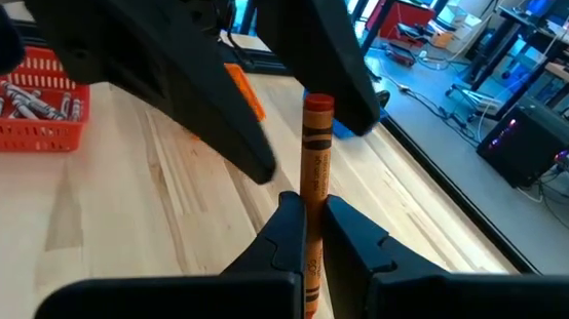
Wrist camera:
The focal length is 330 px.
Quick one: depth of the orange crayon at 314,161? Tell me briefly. Relative to the camera, the orange crayon at 314,161 sits at a depth of 9.5 centimetres.
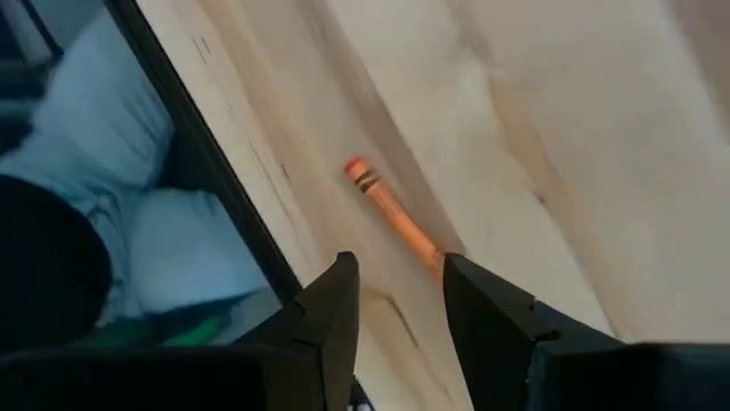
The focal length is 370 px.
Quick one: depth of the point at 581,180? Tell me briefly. Relative to the camera, the point at 581,180 sits at a depth of 12.5 centimetres.
